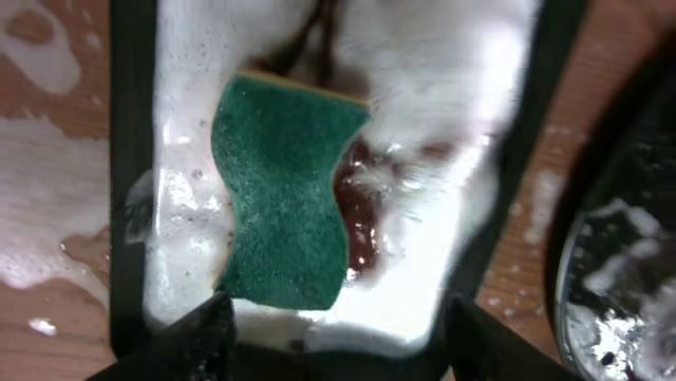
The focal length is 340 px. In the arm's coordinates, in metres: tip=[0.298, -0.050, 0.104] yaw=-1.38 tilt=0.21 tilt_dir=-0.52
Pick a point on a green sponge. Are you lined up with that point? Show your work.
Green sponge: at (281, 196)
Going straight down, the gripper lands at: (316, 210)
Offset right in the image ≈ -0.017 m
Offset up in the image ≈ 0.007 m
Image right, in the arm's axes = (cos(yaw), sin(yaw)) = (cos(-1.38), sin(-1.38)) = (0.190, -0.982)
Image up, in the arm's axes = (-sin(yaw), cos(yaw)) = (0.982, 0.190)
Move = offset right · image right + offset up · image up = -0.017 · (0.190, -0.982) + 0.007 · (0.982, 0.190) = (0.004, 0.018) m
New position = tip + move = (0.298, -0.050) + (0.004, 0.018) = (0.302, -0.032) m
Distance to move = √(0.004² + 0.018²) = 0.018 m
Lined up (within 0.02 m)? 0.018 < 0.02, so yes
